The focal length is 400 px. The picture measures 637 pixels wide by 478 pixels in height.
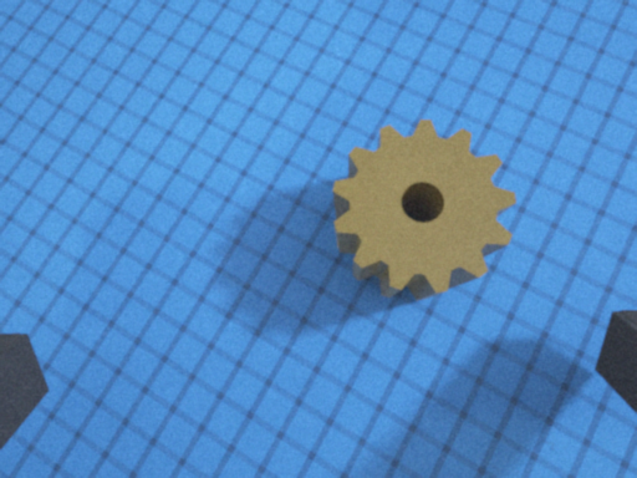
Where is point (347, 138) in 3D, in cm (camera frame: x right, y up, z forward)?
(0.7, 2.6, 10.2)

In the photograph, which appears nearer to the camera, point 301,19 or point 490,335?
point 490,335

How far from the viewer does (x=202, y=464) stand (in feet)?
0.288

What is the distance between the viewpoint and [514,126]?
9.9 cm

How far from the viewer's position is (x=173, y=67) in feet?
0.361

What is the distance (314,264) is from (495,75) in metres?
0.067

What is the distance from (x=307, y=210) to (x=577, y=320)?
0.066 m

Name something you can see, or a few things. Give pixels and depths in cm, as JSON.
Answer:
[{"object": "gear", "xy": [428, 193], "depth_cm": 8.0}]

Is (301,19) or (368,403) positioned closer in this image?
(368,403)

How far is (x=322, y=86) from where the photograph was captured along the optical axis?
10.6 centimetres

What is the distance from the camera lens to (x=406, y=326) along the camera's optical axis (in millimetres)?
91

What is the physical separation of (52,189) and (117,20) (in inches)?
2.06

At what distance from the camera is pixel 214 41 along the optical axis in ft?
0.364

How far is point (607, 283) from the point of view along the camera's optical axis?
0.090m

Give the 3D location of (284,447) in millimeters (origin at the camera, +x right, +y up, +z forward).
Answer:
(-7, -46, 87)

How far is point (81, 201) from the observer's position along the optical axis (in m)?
0.104
